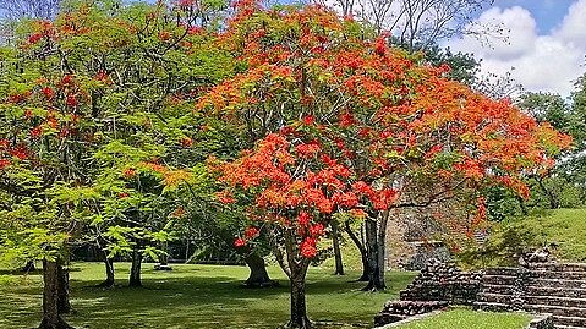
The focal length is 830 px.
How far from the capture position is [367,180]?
693 inches

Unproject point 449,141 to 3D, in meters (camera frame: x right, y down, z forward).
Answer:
(3.33, -0.50, 17.50)

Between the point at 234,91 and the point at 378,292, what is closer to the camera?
the point at 234,91

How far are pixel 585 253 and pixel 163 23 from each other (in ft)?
34.3

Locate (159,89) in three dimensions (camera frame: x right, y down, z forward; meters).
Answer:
(-2.80, -1.57, 17.90)

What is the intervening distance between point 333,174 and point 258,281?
13.5 m

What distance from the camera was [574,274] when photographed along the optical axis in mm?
17483

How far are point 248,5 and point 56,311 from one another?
7552 mm

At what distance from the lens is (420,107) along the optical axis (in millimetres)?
17116

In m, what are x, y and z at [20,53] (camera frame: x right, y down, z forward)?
(-5.25, -2.14, 16.59)

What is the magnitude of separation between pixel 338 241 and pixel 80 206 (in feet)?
55.9

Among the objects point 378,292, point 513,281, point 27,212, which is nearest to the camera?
point 27,212

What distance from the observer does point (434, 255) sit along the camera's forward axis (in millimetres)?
25406

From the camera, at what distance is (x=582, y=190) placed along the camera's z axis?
30.0m

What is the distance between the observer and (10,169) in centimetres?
1558

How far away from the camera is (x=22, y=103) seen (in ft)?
51.8

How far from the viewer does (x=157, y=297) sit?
1005 inches

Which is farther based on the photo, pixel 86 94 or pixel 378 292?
pixel 378 292

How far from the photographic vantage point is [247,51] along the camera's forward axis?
1695cm

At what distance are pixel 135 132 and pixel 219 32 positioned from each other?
311 cm

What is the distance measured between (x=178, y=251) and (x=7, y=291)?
1532 cm

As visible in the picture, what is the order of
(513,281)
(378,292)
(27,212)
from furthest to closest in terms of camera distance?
(378,292)
(513,281)
(27,212)

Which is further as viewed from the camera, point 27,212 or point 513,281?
point 513,281
